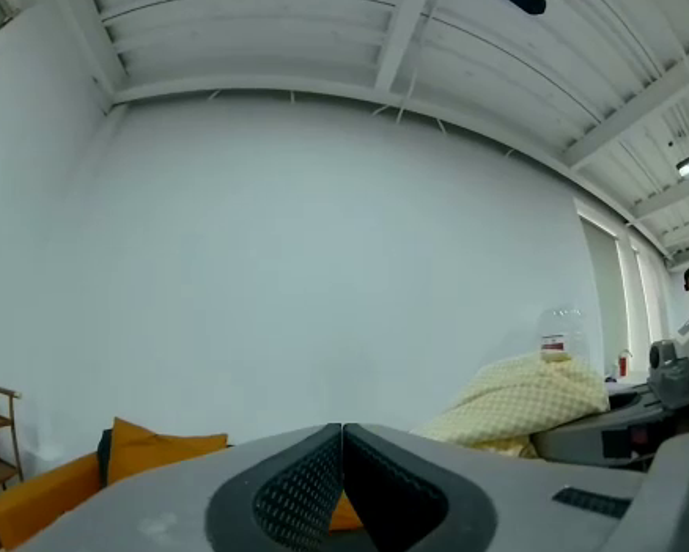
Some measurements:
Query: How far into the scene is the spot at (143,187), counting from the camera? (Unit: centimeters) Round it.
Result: ~99 centimeters.
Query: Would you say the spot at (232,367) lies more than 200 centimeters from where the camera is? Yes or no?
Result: No.
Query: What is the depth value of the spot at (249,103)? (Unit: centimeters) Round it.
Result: ~129 centimeters.
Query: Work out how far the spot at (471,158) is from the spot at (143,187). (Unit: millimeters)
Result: ~1996 millimeters.
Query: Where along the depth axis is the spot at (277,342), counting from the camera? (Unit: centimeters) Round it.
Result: ~92 centimeters.
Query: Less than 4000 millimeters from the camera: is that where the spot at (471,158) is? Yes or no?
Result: Yes.
